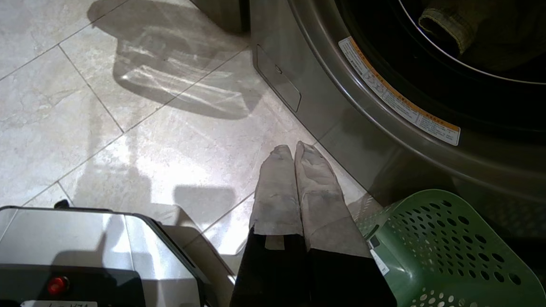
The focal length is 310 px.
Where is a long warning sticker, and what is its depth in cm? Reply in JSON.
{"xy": [399, 98], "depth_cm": 47.0}
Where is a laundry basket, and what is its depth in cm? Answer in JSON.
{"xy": [452, 264], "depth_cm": 60.7}
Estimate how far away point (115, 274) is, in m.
0.492
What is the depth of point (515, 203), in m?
0.387
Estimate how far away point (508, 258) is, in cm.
46.5
